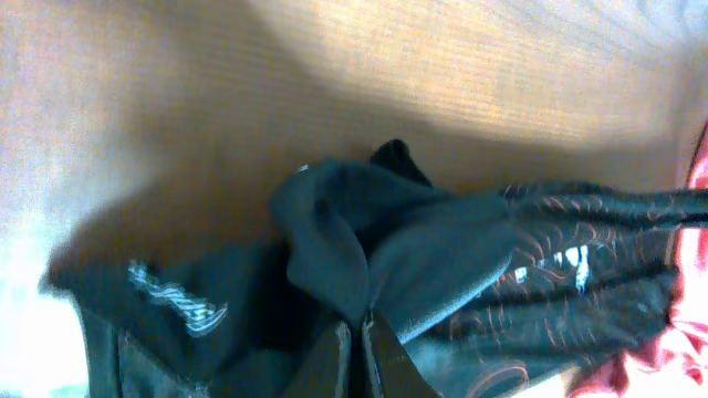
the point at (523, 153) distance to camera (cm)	34
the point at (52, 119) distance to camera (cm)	17
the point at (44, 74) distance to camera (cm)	17
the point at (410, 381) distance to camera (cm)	6
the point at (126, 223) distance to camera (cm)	19
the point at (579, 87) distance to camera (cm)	36
